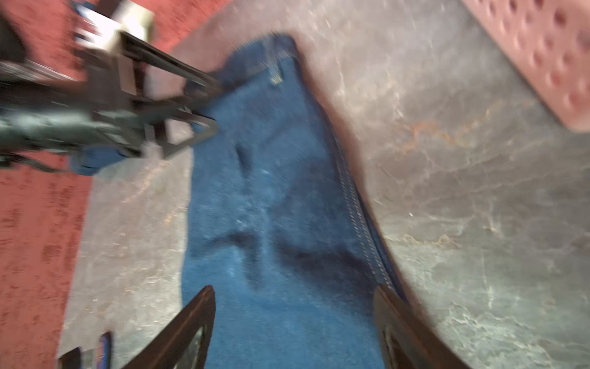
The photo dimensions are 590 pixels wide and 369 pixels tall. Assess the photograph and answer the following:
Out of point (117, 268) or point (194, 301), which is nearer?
point (194, 301)

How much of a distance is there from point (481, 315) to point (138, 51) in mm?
302

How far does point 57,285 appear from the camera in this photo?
0.529 metres

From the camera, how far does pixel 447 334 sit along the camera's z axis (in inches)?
5.49

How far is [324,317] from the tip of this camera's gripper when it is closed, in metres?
0.088

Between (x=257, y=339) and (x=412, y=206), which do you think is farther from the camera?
(x=257, y=339)

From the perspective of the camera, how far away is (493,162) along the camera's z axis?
143 mm

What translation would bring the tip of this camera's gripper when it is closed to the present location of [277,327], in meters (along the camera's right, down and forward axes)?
(-0.010, 0.069, 0.083)

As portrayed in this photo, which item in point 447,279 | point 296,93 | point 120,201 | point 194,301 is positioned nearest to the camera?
point 194,301

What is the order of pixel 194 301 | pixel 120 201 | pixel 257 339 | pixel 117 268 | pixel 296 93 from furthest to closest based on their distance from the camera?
1. pixel 120 201
2. pixel 117 268
3. pixel 296 93
4. pixel 257 339
5. pixel 194 301

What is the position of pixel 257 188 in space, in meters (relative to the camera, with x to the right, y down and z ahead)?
(-0.035, 0.010, 0.214)

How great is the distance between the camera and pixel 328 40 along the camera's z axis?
0.769 feet

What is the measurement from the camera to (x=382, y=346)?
0.085m

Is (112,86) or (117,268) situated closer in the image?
(112,86)

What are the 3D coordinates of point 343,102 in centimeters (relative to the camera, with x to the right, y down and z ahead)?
(5.3, -7.2, 21.0)

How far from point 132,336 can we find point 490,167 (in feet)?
1.625

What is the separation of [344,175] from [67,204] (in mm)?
760

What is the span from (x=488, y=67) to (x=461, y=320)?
17.0cm

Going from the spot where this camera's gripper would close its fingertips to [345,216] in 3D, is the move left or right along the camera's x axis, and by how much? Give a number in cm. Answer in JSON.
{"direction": "right", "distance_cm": 4.8}

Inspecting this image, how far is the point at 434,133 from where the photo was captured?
16.5cm

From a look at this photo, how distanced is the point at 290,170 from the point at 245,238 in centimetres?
7.8

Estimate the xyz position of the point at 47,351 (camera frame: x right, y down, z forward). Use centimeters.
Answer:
(-59.1, 39.3, 50.4)

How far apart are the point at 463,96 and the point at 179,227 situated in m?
0.365

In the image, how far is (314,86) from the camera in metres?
0.231

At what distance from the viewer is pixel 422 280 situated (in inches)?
5.97

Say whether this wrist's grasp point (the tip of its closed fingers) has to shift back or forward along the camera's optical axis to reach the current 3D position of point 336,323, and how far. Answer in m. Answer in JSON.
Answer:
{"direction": "forward", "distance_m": 0.063}

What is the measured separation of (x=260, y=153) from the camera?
0.730 ft
